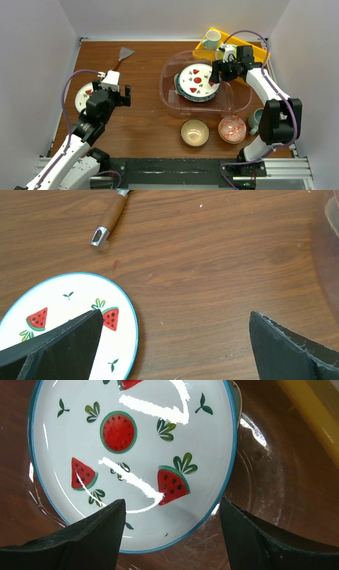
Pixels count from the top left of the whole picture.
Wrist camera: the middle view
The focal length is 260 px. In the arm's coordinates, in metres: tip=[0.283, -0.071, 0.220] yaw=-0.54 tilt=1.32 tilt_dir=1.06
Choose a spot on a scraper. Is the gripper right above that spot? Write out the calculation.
Scraper: at (122, 190)
Going straight down, the gripper lands at: (196, 367)
Offset right in the picture: about -0.127 m
Offset up in the picture: about 0.306 m
Picture right, in the arm's axes = (cos(yaw), sin(yaw)) = (cos(-0.54), sin(-0.54)) = (0.858, -0.514)
Picture up, in the arm's axes = (-sin(yaw), cos(yaw)) = (0.514, 0.858)
Move = offset right * picture right + offset up * picture up = -0.127 * (0.858, -0.514) + 0.306 * (0.514, 0.858) = (0.048, 0.328) m
Goal = tip + move = (0.283, -0.071) + (0.048, 0.328) = (0.331, 0.257) m
Distance to move = sqrt(0.048^2 + 0.328^2) = 0.331 m
Lined up (within 0.02 m)? 0.331 >= 0.02, so no
